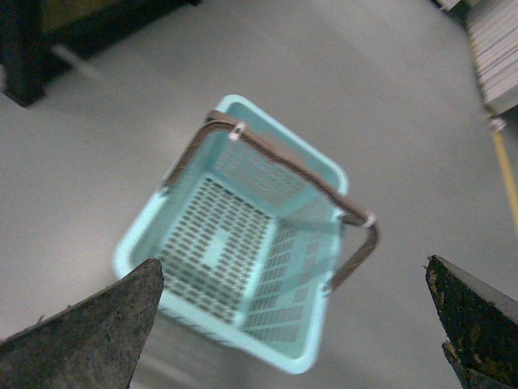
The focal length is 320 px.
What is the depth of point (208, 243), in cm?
64.8
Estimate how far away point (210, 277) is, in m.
0.62
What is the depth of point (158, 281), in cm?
9.0
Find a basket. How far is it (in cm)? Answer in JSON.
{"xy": [302, 356], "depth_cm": 40.3}
